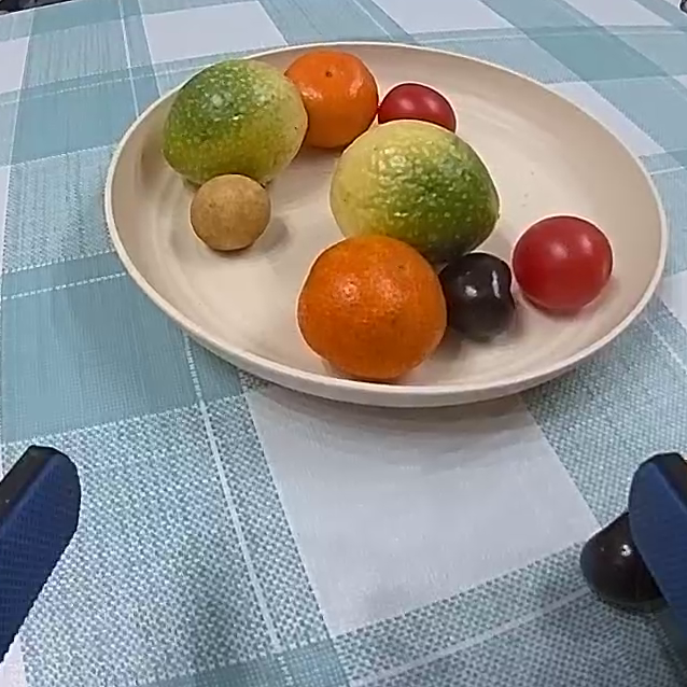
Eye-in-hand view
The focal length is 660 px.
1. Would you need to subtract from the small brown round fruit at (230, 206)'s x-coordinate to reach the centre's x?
No
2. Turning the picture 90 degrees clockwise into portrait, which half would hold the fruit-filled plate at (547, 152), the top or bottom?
Bottom
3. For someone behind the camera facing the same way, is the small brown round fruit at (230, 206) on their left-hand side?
Yes
